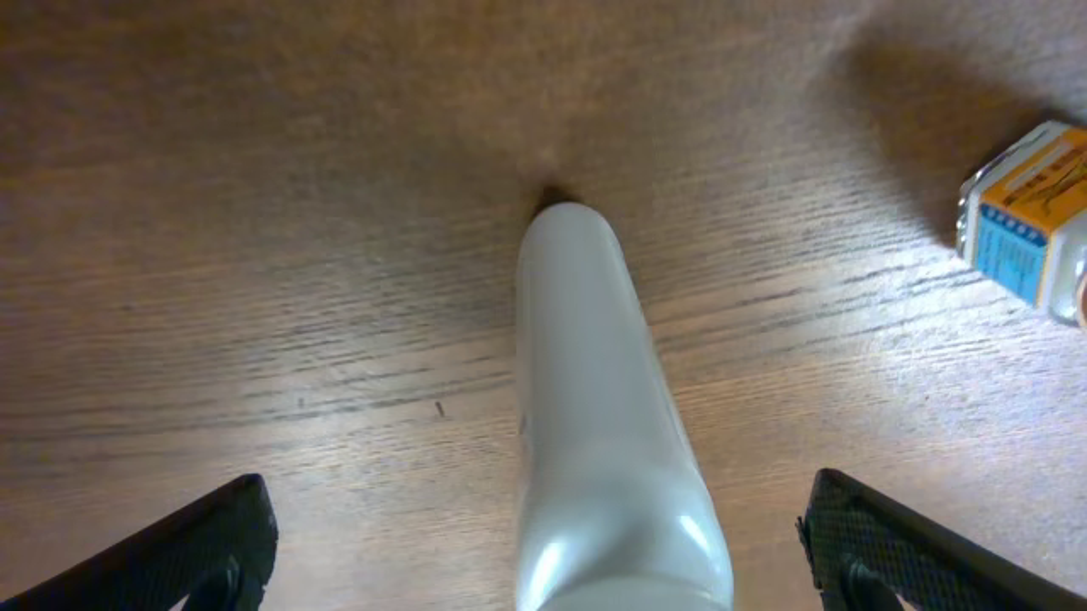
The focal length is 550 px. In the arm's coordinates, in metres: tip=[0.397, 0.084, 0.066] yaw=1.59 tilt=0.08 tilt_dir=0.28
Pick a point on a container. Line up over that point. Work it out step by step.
Container: at (620, 549)
Where the gripper would land: (537, 289)
Error right in the image ≈ 0.010 m
Error up in the image ≈ 0.017 m, after correcting for the viewing angle (in raw pixels, the point is below the landing spot)
Image right, in the arm's axes = (cos(yaw), sin(yaw)) = (cos(1.59), sin(1.59)) = (-0.019, 1.000)
Image up, in the arm's axes = (-sin(yaw), cos(yaw)) = (-1.000, -0.019)
Move = error right × image right + error up × image up = 0.010 × (-0.019, 1.000) + 0.017 × (-1.000, -0.019) = (-0.017, 0.010) m
Goal = tip + move = (0.397, 0.084) + (-0.017, 0.010) = (0.380, 0.094) m
Distance to move = √((-0.017)² + 0.010²) = 0.01972 m
Lined up before moving (within 0.02 m)? 0.01972 < 0.02, so yes
